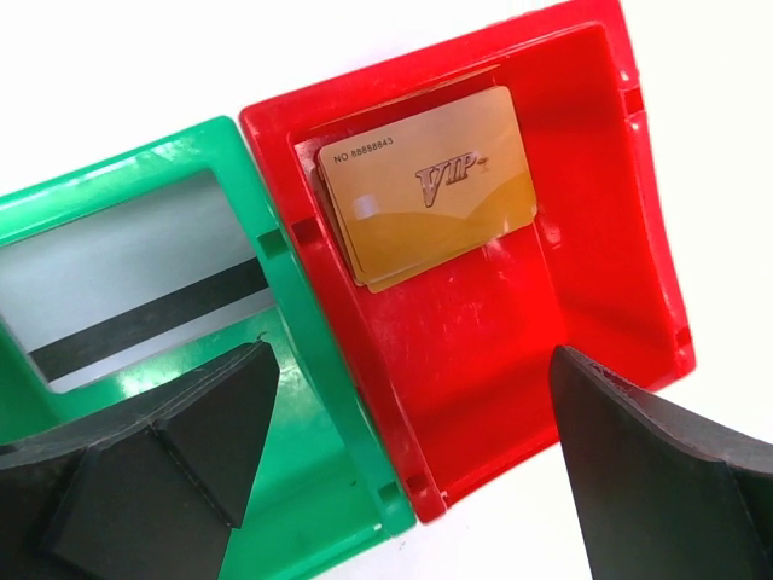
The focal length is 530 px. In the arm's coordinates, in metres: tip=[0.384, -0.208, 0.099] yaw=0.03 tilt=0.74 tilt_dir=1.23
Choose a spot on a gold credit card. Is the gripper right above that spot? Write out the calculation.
Gold credit card: at (425, 175)
Spot straight below the gripper: (356, 294)
Error right in the picture ≈ 0.028 m
Error up in the picture ≈ 0.051 m
Picture right, in the arm's axes = (cos(yaw), sin(yaw)) = (cos(0.03), sin(0.03)) = (1.000, 0.030)
Picture up, in the arm's axes = (-sin(yaw), cos(yaw)) = (-0.030, 1.000)
Move = error right · picture right + error up · picture up = 0.028 · (1.000, 0.030) + 0.051 · (-0.030, 1.000) = (0.026, 0.052) m
Target = tip + move = (0.384, -0.208) + (0.026, 0.052) = (0.410, -0.156) m
Distance to move = √(0.026² + 0.052²) = 0.058 m
Lined up (within 0.02 m)? 0.058 ≥ 0.02, so no
